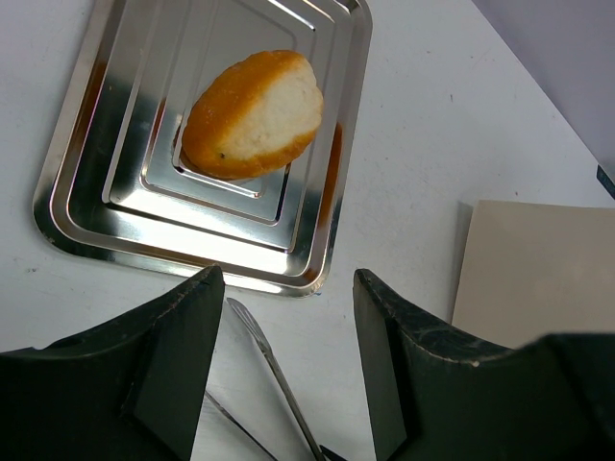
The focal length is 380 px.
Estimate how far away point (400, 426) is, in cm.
7.8
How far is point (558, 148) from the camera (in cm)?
70.1
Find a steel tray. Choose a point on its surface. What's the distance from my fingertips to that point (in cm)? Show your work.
Where the fingertips would meet: at (286, 276), depth ≈ 14.9 cm
Steel tray: at (120, 197), depth ≈ 29.8 cm
Forward = object depth − fingertip depth = 29.8 − 14.9 = 14.9 cm
Right of the fingertips ≈ -13.7 cm
Down from the fingertips ≈ -4.6 cm
Straight-line distance = √(forward² + right² + down²) = √(14.9² + (-13.7)² + (-4.6)²) = 20.8 cm
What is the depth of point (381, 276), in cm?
44.4
